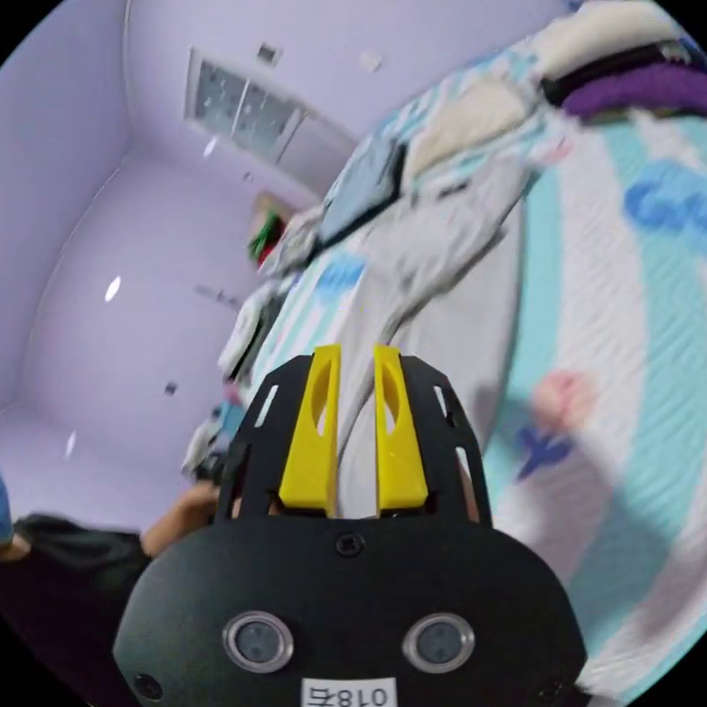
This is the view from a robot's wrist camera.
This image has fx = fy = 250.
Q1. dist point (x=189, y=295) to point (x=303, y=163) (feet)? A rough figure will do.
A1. Roughly 6 feet.

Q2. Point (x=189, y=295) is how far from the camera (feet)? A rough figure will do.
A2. Roughly 8 feet.

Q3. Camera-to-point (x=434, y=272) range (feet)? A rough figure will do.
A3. Roughly 1 foot.

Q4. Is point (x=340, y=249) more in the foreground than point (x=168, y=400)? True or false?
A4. True.

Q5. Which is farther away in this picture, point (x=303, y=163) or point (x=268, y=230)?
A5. Point (x=268, y=230).

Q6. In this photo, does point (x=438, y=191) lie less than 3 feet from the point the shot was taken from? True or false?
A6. True.

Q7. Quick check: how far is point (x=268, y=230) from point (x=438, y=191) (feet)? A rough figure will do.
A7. Roughly 8 feet.

